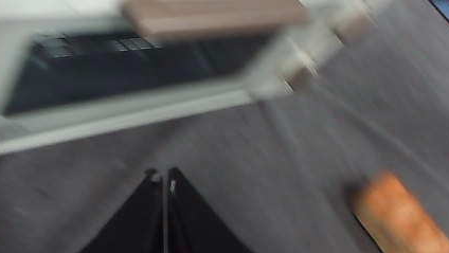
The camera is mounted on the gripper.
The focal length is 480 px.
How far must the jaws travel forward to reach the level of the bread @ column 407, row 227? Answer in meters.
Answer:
0.270
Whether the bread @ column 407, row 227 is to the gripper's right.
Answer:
yep
